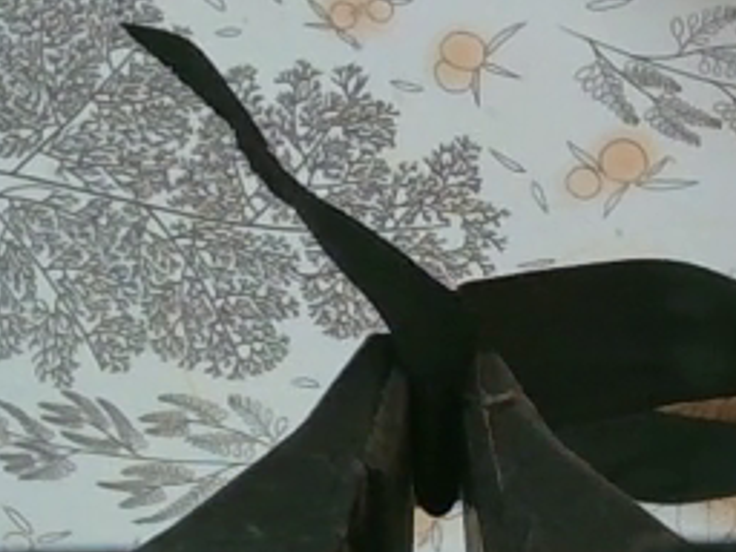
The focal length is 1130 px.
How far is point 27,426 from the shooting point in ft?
1.00

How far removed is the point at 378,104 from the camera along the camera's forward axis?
280 mm

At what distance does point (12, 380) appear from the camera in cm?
30.3

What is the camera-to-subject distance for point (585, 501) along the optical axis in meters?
0.09

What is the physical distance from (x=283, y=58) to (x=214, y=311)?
0.221ft

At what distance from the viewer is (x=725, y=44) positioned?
0.27m

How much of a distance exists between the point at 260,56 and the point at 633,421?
130mm

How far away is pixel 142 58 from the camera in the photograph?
28.3cm

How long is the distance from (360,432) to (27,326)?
8.22 inches

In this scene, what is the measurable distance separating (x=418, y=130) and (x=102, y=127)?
80mm

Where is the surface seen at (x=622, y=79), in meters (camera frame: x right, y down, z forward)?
(0.063, -0.049, 0.273)

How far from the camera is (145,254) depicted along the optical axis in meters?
0.29

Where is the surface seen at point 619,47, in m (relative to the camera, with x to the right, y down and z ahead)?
(0.062, -0.056, 0.271)

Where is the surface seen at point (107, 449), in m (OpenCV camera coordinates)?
(-0.069, 0.046, 0.305)

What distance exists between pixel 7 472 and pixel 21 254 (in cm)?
6.0

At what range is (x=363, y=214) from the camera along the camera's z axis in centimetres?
28.5

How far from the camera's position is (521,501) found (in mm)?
92
